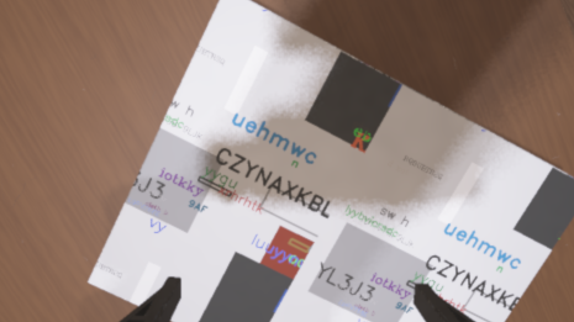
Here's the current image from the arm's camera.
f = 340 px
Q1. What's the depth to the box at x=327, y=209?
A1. I'd say 0.199m.

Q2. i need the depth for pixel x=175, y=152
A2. 0.191m or so.

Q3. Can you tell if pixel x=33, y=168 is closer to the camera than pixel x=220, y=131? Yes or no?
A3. no

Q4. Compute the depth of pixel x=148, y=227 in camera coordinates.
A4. Its depth is about 0.196m.

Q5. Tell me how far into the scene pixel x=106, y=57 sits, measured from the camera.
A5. Estimated at 0.215m.

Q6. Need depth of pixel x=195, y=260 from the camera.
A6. About 0.200m from the camera.

